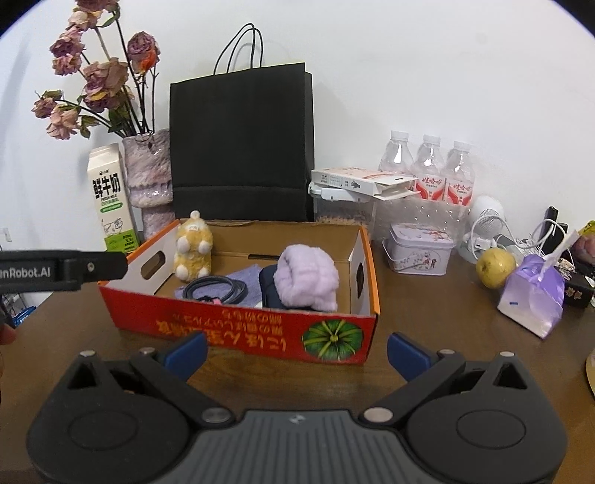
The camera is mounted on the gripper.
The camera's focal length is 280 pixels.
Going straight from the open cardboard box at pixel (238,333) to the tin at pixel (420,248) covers 309 mm.
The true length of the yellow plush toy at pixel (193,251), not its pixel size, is 103 mm.
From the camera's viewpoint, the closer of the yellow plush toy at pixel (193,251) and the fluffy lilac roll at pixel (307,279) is the fluffy lilac roll.
